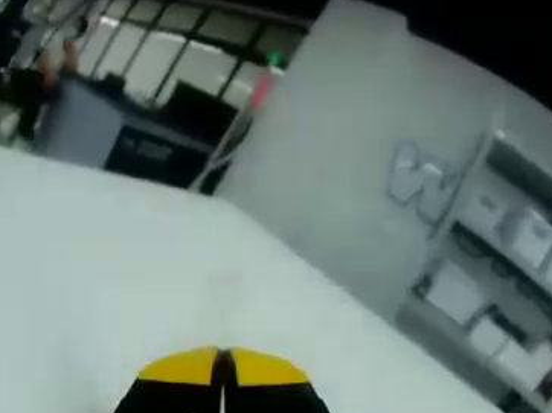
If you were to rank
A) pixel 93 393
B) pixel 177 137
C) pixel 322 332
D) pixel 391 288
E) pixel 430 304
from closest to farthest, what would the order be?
pixel 93 393, pixel 322 332, pixel 391 288, pixel 430 304, pixel 177 137

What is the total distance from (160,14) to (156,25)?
0.192 meters

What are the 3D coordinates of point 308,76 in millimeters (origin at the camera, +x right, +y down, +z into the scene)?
(311, -1095, 2597)

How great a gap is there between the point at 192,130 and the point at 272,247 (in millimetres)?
1946

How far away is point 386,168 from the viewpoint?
2454 mm

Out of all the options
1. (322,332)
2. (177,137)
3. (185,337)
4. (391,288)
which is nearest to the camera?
(185,337)

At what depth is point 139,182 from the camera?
0.704m

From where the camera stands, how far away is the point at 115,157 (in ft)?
6.050

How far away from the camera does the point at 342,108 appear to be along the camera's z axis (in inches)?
99.99

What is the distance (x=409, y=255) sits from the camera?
1.424 metres

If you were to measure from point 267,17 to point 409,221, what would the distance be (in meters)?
2.745

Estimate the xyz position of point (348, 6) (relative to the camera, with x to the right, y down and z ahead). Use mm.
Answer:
(739, -1780, 2481)

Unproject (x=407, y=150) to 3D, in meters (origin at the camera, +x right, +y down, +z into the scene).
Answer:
(1.067, -0.434, 2.404)

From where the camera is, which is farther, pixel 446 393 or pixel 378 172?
pixel 378 172

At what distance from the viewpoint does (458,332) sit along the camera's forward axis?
1772 millimetres

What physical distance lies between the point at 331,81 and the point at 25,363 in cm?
273.9

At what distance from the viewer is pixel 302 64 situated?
2.606 metres

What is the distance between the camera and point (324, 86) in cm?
256.6

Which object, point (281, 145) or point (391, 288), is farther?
point (281, 145)

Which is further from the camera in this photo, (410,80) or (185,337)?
(410,80)

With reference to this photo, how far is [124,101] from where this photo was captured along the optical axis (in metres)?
2.082

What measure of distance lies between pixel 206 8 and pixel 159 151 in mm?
2730

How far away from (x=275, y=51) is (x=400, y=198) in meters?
2.135
